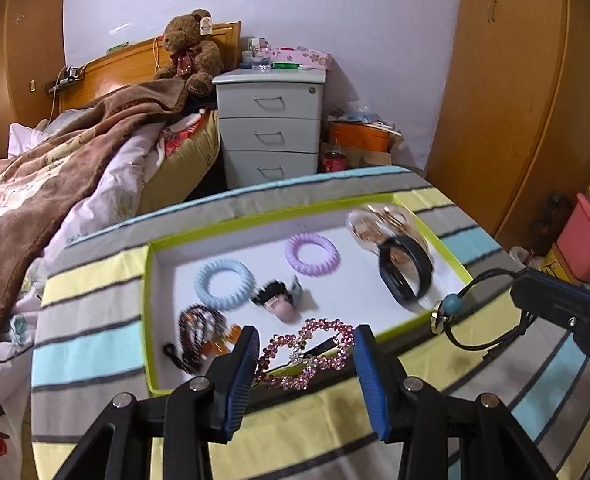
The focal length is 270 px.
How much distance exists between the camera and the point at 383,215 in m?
0.252

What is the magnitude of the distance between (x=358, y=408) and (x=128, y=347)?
0.631ft

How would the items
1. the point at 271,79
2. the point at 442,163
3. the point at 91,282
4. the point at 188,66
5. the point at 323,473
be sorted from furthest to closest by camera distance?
1. the point at 442,163
2. the point at 188,66
3. the point at 271,79
4. the point at 91,282
5. the point at 323,473

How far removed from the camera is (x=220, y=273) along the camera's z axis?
0.801 ft

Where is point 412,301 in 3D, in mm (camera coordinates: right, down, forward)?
(103, 52, 213)

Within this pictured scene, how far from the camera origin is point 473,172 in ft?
2.715

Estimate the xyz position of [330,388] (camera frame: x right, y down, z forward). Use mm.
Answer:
(25, 106, 170)

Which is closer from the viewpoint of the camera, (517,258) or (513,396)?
(513,396)

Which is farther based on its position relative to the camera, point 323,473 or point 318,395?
point 318,395

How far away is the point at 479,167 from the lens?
78.6 cm

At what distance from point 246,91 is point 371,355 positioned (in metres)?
0.972

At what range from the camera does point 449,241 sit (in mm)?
294

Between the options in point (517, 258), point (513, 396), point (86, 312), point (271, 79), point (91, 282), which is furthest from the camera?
point (271, 79)

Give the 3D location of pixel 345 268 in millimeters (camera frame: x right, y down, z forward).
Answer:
(49, 27, 255)

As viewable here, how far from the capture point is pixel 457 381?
16.7cm

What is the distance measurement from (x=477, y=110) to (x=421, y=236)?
2.998ft

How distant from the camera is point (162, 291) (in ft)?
0.736

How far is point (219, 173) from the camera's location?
3.672 ft

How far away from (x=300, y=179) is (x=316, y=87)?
0.623 metres

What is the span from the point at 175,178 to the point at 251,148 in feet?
1.136

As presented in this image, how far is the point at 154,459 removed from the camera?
11.9 centimetres

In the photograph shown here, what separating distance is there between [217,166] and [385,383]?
3.805ft
